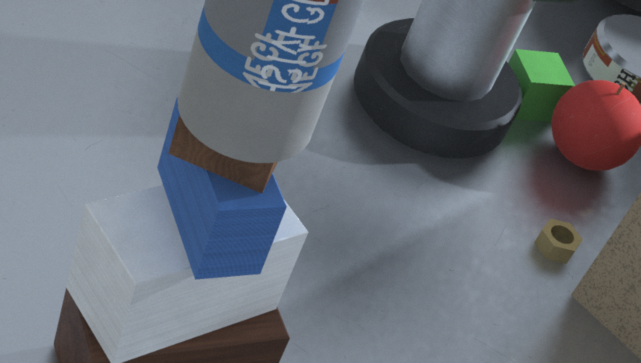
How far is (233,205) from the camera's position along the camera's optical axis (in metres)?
0.507

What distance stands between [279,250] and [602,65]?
46.1 cm

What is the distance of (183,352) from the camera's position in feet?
1.923

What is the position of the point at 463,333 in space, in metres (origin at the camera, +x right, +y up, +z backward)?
(0.087, -0.093, -0.728)

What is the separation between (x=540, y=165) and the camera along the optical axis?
86.6 cm

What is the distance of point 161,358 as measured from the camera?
58.3cm

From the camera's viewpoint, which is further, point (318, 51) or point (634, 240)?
point (634, 240)

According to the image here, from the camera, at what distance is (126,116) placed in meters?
0.777

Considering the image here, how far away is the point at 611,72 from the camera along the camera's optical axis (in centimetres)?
94.1

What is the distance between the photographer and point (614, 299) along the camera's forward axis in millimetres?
756

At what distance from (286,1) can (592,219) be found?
18.12 inches

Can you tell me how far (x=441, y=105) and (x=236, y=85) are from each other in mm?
374

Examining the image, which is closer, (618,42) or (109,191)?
(109,191)

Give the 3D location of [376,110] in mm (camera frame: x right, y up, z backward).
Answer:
(39, 50, -834)

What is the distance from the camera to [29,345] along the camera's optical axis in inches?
24.88

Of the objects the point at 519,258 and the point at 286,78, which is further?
the point at 519,258

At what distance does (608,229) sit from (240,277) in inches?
14.08
